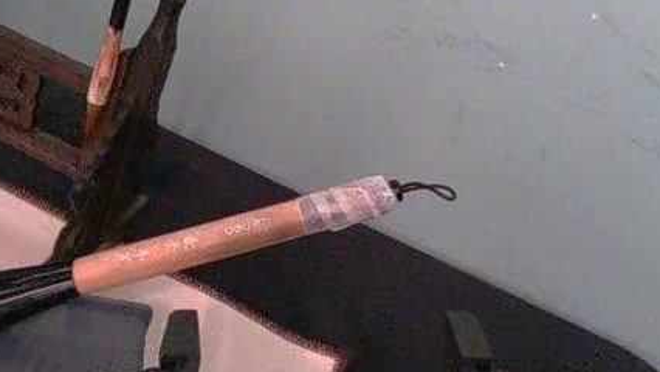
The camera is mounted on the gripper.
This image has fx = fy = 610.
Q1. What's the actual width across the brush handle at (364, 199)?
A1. Looks like 0.5 inches.

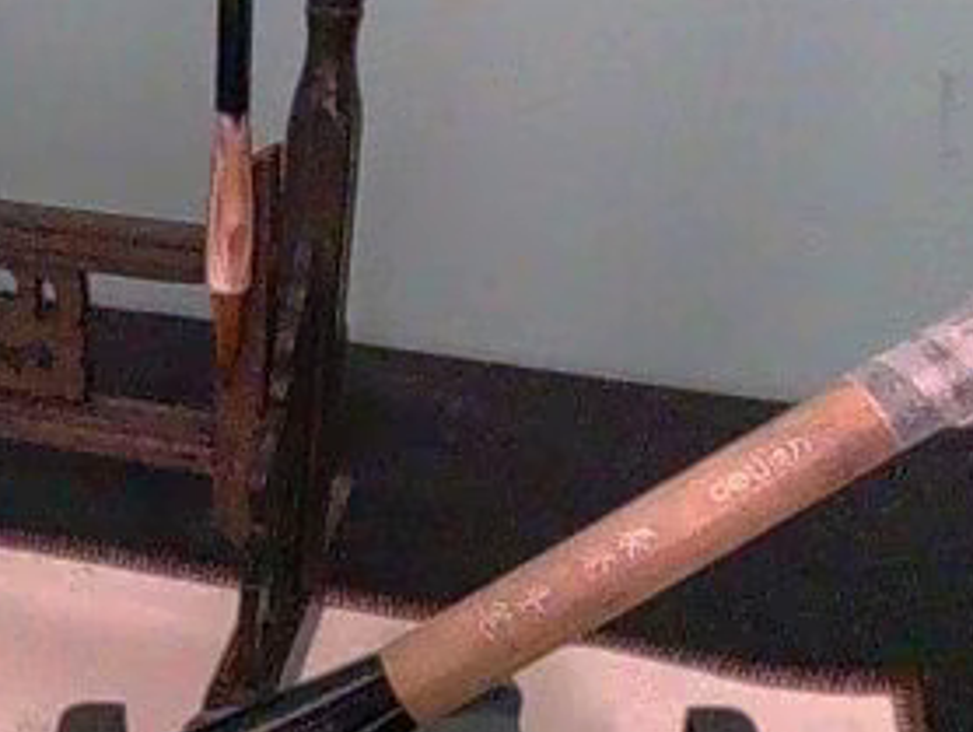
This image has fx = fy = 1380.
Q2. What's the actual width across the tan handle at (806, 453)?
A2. Looks like 0.5 inches.

